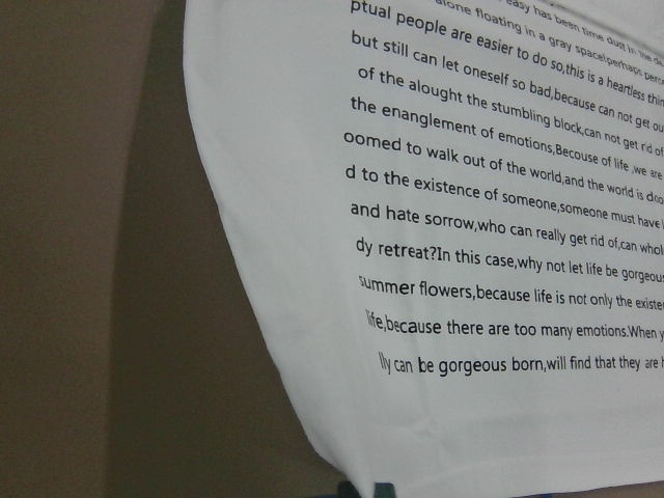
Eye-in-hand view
Operator: How far does the camera sit from the point at x=85, y=220, in inches?
Robot: 8.9 inches.
Operator: I want to know how far the point at x=201, y=206 is from the camera. Use inches.
Robot: 9.8 inches.
Operator: At what distance from the camera does the point at x=620, y=109 appear, in inches?
Robot: 15.9 inches.
